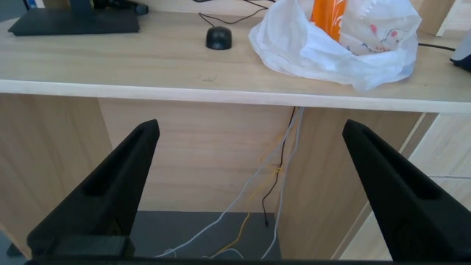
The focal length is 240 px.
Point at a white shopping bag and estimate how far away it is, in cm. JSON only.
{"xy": [369, 62], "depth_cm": 31.5}
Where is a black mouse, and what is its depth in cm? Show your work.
Location: (218, 36)
Endpoints: (206, 38), (231, 38)
Size in the image = 231 - 206 = 25 px
Physical size ≈ 4.8 cm
Distance = focal length · physical size / size in the image = 240 · 4.8 / 25 = 46.1 cm
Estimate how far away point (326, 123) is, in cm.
69.3
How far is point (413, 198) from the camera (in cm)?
8.0
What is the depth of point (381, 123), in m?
0.467
